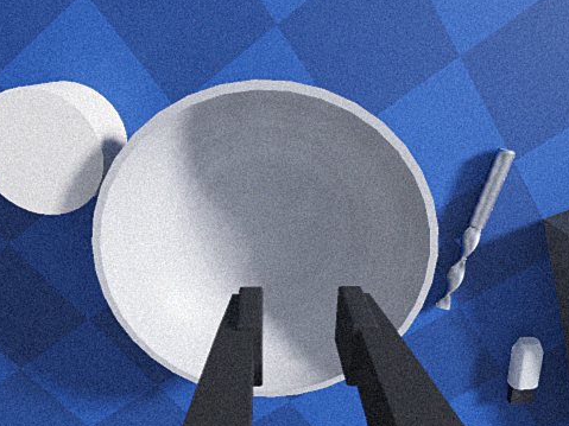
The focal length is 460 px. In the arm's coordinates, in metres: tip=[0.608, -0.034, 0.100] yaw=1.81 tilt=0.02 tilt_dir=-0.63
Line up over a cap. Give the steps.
Cap: pixel (48, 145)
Spot straight below the gripper: (288, 212)
Error right in the image ~ -0.088 m
Error up in the image ~ 0.034 m
Image right, in the arm's axes = (cos(yaw), sin(yaw)) = (cos(1.81), sin(1.81)) = (-0.237, 0.972)
Image up, in the arm's axes = (-sin(yaw), cos(yaw)) = (-0.972, -0.237)
Move = error right * image right + error up * image up = -0.088 * (-0.237, 0.972) + 0.034 * (-0.972, -0.237) = (-0.012, -0.094) m
Target = tip + move = (0.608, -0.034) + (-0.012, -0.094) = (0.596, -0.128) m
Length of the move = sqrt((-0.012)**2 + (-0.094)**2) = 0.095 m
Lined up already (within 0.02 m)? 0.095 >= 0.02, so no
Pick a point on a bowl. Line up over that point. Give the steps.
Bowl: pixel (263, 221)
Spot straight below the gripper: (288, 212)
Error right in the image ~ -0.011 m
Error up in the image ~ -0.004 m
Image right, in the arm's axes = (cos(yaw), sin(yaw)) = (cos(1.81), sin(1.81)) = (-0.237, 0.972)
Image up, in the arm's axes = (-sin(yaw), cos(yaw)) = (-0.972, -0.237)
Move = error right * image right + error up * image up = -0.011 * (-0.237, 0.972) + (-0.004) * (-0.972, -0.237) = (0.006, -0.010) m
Target = tip + move = (0.608, -0.034) + (0.006, -0.010) = (0.614, -0.044) m
Length of the move = sqrt(0.006**2 + (-0.010)**2) = 0.012 m
Lined up already (within 0.02 m)? 0.012 < 0.02, so yes
